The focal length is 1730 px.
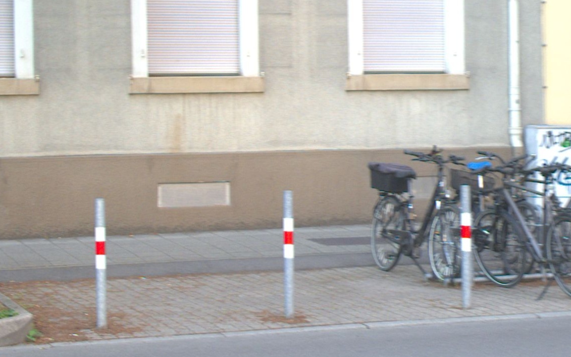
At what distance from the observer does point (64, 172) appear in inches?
737

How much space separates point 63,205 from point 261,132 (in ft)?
7.75

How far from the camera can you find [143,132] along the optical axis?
62.1 feet

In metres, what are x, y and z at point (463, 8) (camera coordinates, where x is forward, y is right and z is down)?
(20.15, 2.08, -1.98)

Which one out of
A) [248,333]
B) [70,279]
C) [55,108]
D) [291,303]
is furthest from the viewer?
[55,108]

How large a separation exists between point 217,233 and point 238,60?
200 cm

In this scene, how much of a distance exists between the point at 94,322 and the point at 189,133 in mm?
6335

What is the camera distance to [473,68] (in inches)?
792

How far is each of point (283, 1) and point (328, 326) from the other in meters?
7.32

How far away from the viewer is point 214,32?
19300mm

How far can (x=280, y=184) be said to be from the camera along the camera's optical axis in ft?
63.5

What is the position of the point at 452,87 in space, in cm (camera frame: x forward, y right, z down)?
(1998, 193, -105)

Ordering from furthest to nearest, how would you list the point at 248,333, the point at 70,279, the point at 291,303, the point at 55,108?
the point at 55,108, the point at 70,279, the point at 291,303, the point at 248,333

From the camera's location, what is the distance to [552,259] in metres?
14.3

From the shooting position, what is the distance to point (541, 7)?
20.3 metres

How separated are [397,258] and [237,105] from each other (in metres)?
3.49

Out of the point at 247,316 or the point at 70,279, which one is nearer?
the point at 247,316

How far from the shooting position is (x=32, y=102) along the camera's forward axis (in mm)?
18572

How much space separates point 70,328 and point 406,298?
2933 mm

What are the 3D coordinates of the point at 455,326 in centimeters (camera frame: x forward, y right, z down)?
(1269, 125, 108)

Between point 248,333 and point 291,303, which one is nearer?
point 248,333

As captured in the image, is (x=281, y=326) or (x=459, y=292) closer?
(x=281, y=326)

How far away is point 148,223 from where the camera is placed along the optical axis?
18958 millimetres
